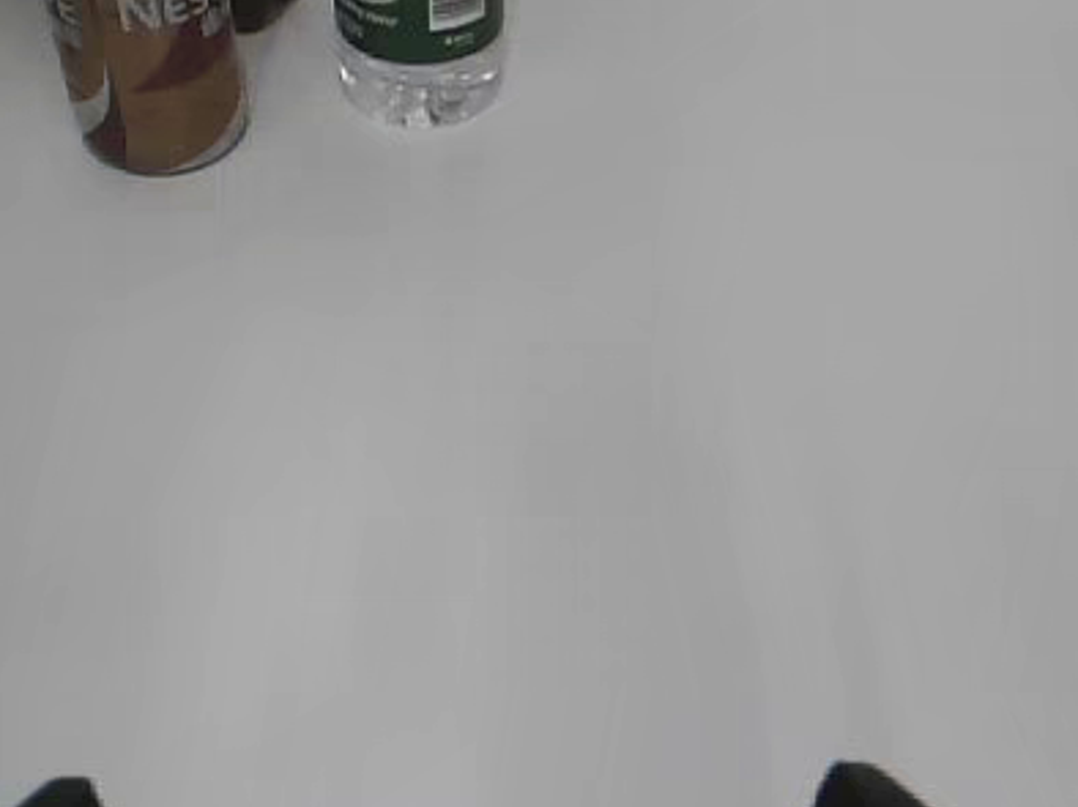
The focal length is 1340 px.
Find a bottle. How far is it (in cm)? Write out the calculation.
Location: (417, 47)
Endpoints: (340, 60), (502, 60)
Size in the image = 502 - 340 = 162 px
True size ≈ 4.8 cm
Depth = focal length · true size / size in the image = 1340 · 4.8 / 162 = 39.7 cm
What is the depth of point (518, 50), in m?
0.430
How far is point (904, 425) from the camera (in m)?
0.341
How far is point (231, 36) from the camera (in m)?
0.387
